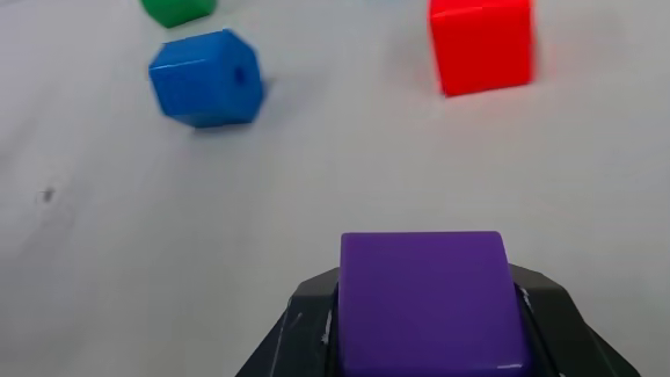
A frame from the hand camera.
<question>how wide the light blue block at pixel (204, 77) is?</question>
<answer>1.5 inches</answer>
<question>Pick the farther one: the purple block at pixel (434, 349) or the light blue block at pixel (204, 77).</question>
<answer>the light blue block</answer>
